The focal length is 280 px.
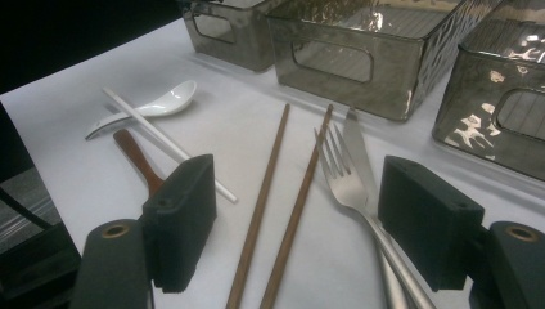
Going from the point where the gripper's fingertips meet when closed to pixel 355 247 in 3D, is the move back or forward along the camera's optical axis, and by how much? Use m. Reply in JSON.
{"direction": "forward", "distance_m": 0.062}

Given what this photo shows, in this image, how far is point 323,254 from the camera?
17.5 cm

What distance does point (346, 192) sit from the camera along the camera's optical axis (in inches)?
7.68

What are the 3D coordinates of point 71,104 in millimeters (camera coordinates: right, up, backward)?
(-263, 65, -364)

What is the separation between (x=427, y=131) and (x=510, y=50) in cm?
17.4

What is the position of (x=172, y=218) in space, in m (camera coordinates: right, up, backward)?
(-0.024, -0.015, -0.067)

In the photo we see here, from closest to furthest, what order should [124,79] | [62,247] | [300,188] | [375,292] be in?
1. [375,292]
2. [300,188]
3. [62,247]
4. [124,79]

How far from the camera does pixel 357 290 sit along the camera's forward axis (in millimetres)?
157

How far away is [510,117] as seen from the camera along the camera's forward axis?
177mm

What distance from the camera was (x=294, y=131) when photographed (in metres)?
0.261

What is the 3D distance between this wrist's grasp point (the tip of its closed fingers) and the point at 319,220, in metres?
0.091

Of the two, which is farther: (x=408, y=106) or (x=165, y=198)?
(x=408, y=106)

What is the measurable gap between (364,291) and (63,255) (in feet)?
1.046

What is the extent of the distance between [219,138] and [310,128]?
88 millimetres

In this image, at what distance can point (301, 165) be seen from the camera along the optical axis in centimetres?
23.0

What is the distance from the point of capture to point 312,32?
244mm

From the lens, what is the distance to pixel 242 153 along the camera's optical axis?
0.821 feet

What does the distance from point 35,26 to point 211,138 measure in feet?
3.082

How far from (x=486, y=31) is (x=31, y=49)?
3.739ft

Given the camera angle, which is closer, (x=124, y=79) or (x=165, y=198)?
(x=165, y=198)

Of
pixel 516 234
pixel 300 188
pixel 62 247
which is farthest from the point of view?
pixel 62 247

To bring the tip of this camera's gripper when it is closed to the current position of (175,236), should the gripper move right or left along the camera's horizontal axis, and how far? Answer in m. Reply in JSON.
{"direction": "left", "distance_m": 0.032}

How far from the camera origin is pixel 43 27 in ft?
2.771

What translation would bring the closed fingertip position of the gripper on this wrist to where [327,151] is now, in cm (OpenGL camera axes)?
(3.3, 0.9, -10.1)

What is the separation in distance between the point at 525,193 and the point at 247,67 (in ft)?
0.970

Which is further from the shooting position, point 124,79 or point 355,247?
point 124,79

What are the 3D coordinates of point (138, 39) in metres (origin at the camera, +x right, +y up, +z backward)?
(-0.241, 0.207, -0.499)
